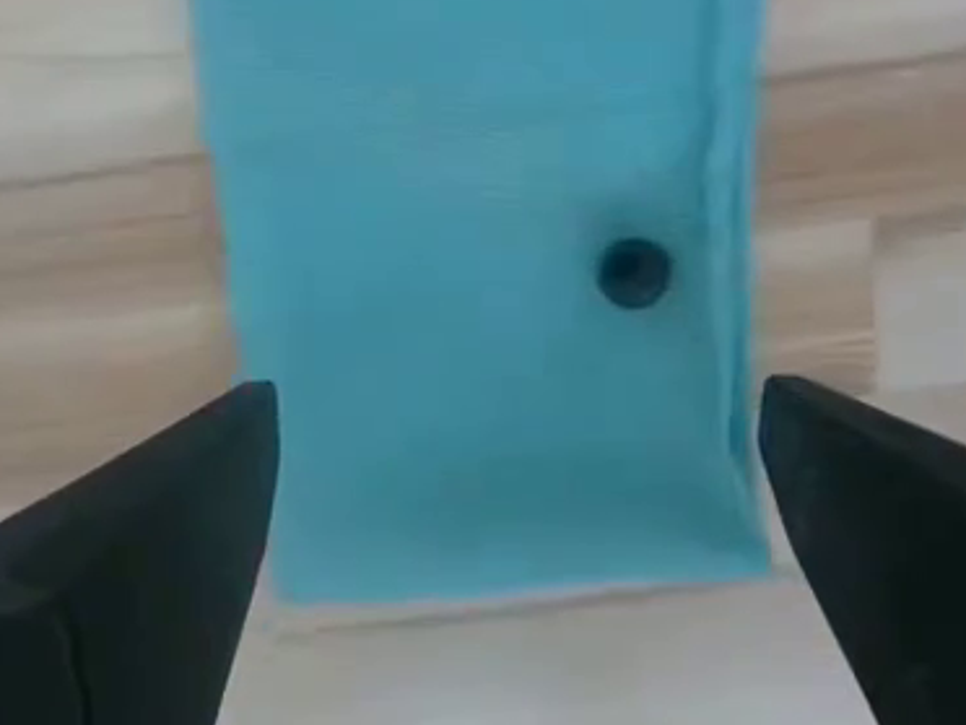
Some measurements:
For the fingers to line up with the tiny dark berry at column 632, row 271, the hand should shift 1.2 inches to the right.
